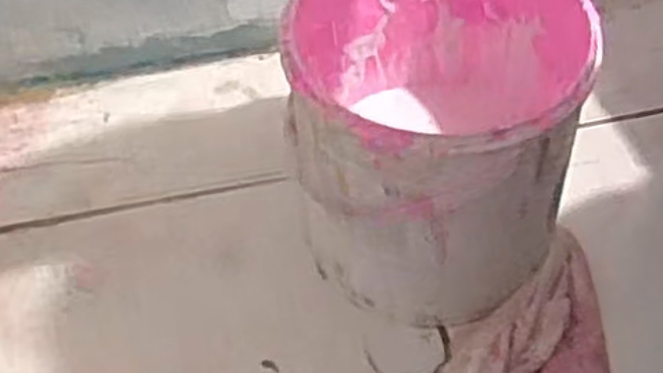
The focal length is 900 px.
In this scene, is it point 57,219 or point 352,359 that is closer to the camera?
point 352,359

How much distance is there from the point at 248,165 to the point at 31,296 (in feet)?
0.55

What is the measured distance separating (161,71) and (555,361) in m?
0.39

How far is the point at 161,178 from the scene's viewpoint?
677 mm

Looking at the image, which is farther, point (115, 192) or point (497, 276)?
point (115, 192)

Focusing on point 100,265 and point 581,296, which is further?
point 100,265

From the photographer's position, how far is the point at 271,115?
70.8 centimetres

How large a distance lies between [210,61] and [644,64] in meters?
0.36

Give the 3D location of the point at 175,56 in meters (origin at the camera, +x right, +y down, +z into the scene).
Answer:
(-0.124, -0.105, 0.738)

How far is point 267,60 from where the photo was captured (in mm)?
745

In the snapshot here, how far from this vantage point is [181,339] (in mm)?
613

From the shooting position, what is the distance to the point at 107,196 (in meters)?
0.67

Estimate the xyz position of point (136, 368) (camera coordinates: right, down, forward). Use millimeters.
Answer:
(-122, 114, 604)

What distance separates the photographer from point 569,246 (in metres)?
0.59

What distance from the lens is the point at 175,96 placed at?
2.391 ft

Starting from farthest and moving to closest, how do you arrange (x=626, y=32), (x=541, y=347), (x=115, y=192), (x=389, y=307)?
(x=626, y=32)
(x=115, y=192)
(x=389, y=307)
(x=541, y=347)

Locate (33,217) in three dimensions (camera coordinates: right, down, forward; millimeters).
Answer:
(-205, 20, 660)

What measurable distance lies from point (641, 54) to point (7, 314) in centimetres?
52.2

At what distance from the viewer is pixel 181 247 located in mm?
646

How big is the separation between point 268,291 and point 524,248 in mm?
175

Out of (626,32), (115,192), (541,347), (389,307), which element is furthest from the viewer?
(626,32)

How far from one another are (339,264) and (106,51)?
0.880 feet

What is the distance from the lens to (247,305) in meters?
0.62
